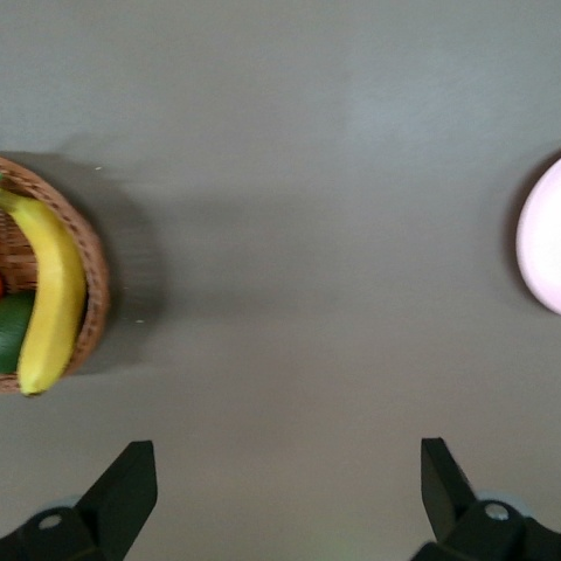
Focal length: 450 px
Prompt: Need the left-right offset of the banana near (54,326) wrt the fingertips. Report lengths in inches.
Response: 9.5 inches to the left.

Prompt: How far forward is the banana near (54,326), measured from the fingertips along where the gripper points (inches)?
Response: 10.7 inches.

